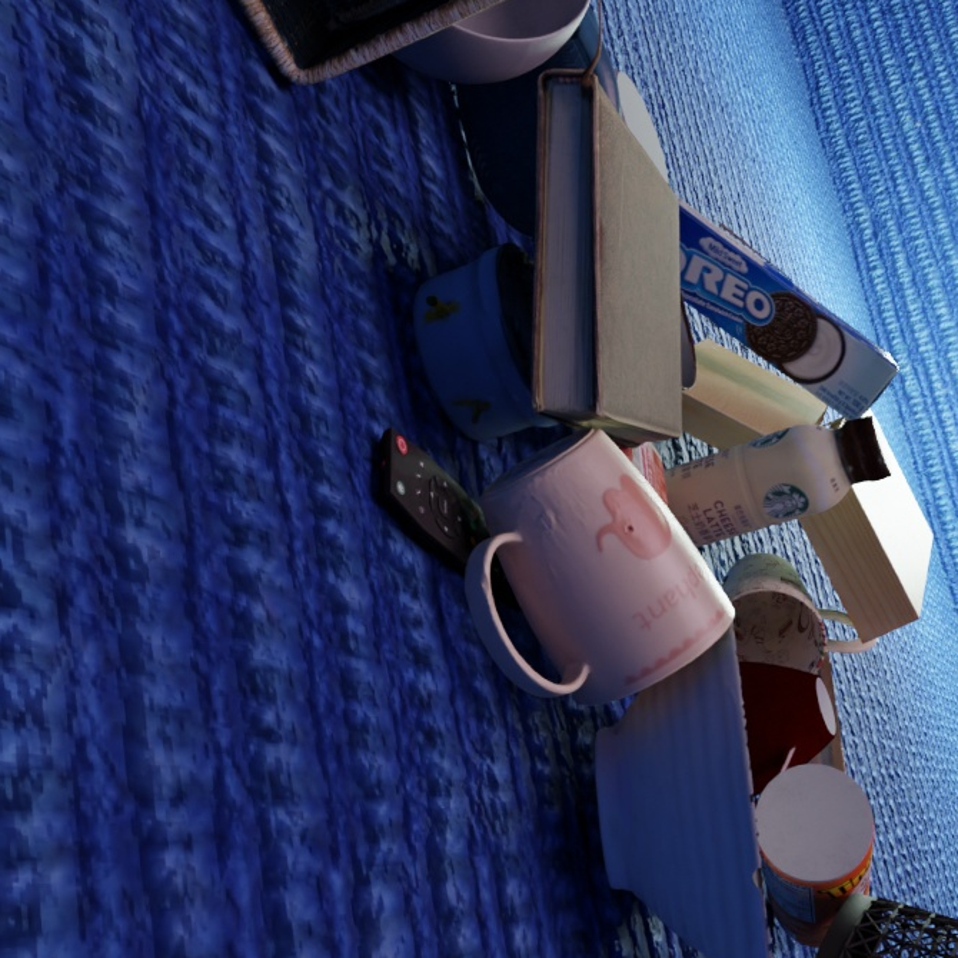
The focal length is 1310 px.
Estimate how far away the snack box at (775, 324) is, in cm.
98.8
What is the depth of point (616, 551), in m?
0.532
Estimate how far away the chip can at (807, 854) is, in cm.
77.2
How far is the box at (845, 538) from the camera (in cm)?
98.9
